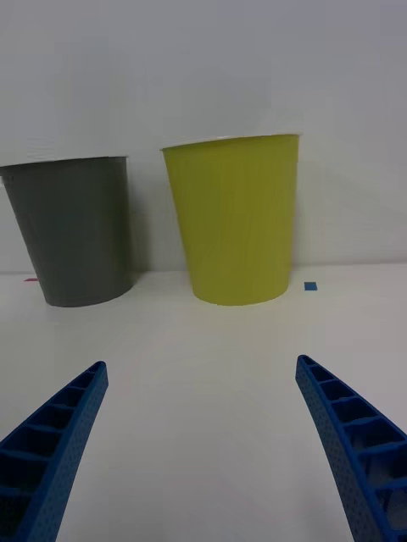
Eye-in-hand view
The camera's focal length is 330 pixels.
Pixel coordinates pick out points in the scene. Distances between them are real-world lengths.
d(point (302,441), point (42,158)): 67.0 cm
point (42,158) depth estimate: 65.9 cm
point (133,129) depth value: 60.8 cm
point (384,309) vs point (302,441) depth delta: 19.1 cm
